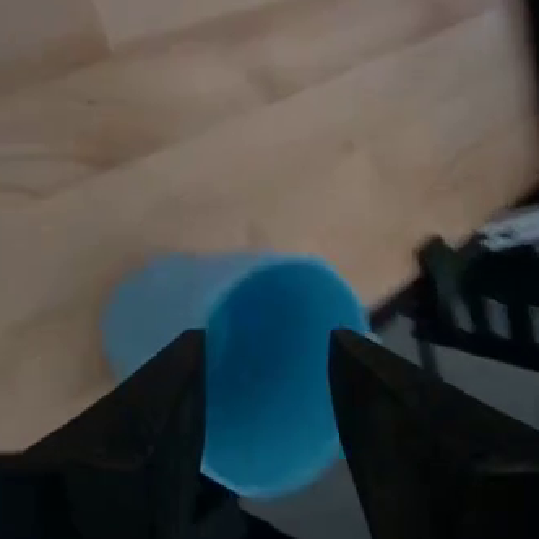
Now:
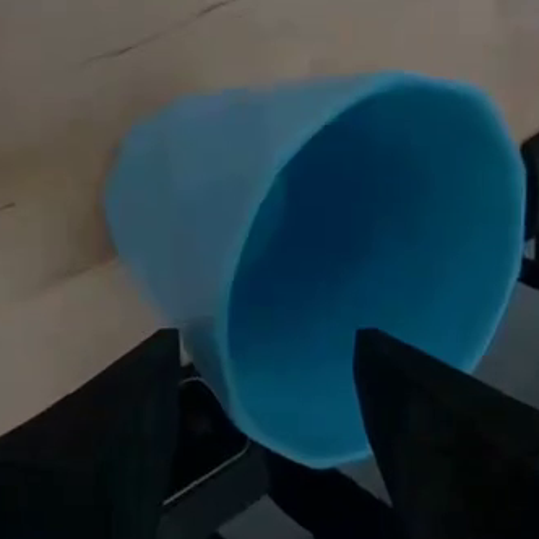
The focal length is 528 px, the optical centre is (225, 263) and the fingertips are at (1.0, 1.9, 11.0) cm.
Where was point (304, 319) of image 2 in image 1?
[252, 404]
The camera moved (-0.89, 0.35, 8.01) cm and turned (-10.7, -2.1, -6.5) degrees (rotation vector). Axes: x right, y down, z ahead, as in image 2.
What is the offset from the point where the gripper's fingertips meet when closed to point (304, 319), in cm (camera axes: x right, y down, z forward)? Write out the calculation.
Match in image 1: (252, 404)
Lens distortion: small
With the camera's turn undone = (252, 404) rotated by (10.7, 2.1, 6.5) degrees = (260, 306)
Disparity in x = 260 - 304 = -44 px
Pixels from centre = 260 - 225 = 35 px
Depth = (focal length * move right - pixels from centre * move ahead) / disparity = (528 * (-0.89) - 35 * 8.01) / (-44) = (-469.92 - 280.35) / (-44) = -750.27 / (-44) = 17.1 cm
Right of the camera = (x - centre x) * depth / focal length = (304 - 225) * 17.1 / 528 = 2.6 cm
Down from the camera = (y - centre y) * depth / focal length = (319 - 263) * 17.1 / 528 = 1.8 cm
Offset = (right, down, depth) - fingertips = (2.6, 1.8, 17.1) - (1.0, 1.9, 11.0) = (1.6, -0.1, 6.1) cm
Between the fingers? no
